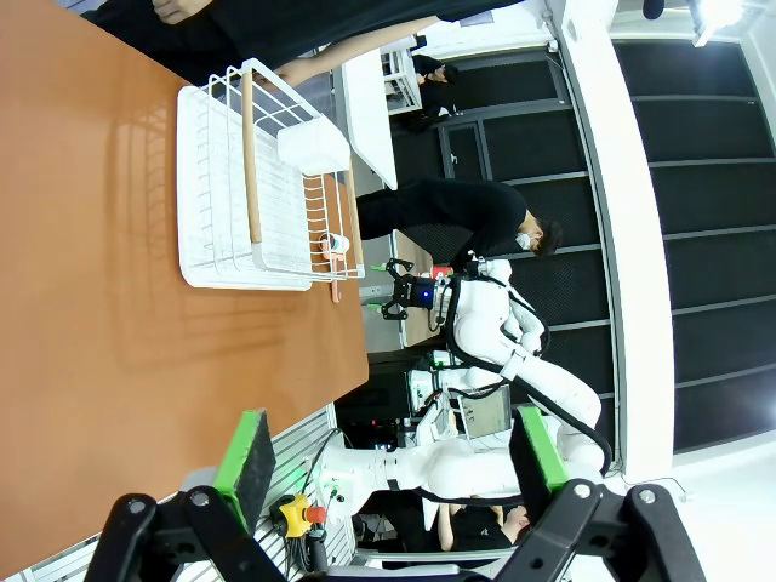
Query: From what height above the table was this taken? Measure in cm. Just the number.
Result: 39.8
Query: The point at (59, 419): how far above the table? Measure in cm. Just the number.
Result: 0.0
